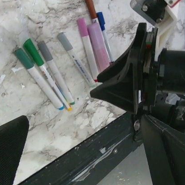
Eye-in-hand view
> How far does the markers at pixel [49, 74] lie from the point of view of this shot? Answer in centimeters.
31.1 cm.
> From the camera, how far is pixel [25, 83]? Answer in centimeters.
29.2 cm.
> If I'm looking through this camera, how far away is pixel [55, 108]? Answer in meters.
0.338 m.
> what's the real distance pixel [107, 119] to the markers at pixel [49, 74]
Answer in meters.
0.190 m.
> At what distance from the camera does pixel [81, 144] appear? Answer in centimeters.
39.8 cm.
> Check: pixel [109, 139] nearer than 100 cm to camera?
Yep.
